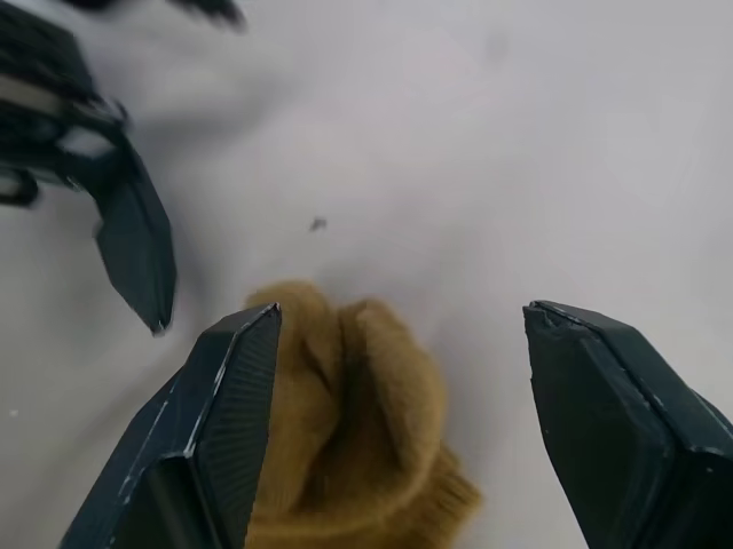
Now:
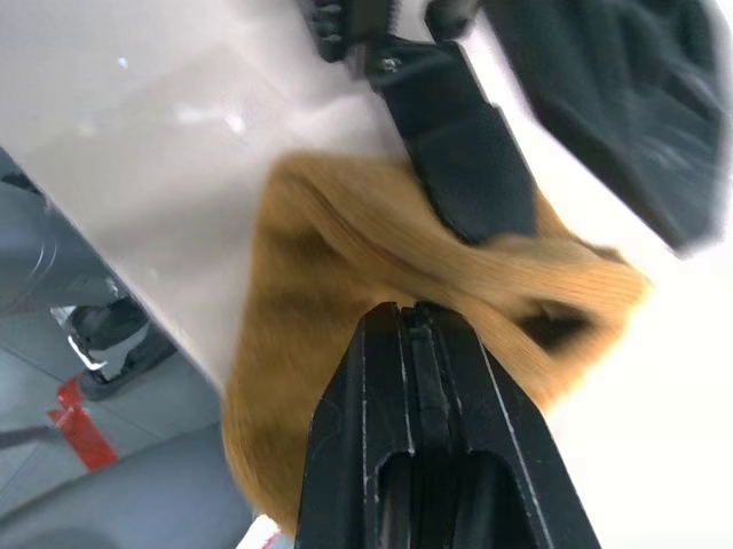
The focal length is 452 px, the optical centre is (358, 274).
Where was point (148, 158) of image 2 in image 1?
[37, 501]
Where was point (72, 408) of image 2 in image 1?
out of view
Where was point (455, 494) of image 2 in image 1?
on the gripper
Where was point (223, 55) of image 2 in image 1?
[105, 376]
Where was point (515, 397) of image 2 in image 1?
on the gripper
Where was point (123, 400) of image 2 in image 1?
out of view
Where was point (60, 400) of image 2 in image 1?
out of view
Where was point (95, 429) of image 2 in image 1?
out of view
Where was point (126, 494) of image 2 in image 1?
out of view
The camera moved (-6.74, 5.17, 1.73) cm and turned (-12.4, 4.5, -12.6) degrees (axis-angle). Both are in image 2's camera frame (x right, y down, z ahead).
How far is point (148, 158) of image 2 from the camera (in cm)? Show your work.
In image 1: (37, 501)
Lens distortion: small
Corrected for the turn = (37, 501) rotated by (12.4, -4.5, 12.6) degrees = (-28, 323)
Shift in x = -28 - 148 = -176 px
Pixels from centre = -28 - 358 = -386 px
Depth = (focal length × move right - pixels from centre × move ahead) / shift = (452 × (-6.74) - (-386) × 1.73) / (-176) = (-3046.48 - (-667.78)) / (-176) = -2378.7 / (-176) = 13.5 cm
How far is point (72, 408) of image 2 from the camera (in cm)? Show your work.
In image 1: out of view, so can't triangulate
Depth ≈ 74.5 cm
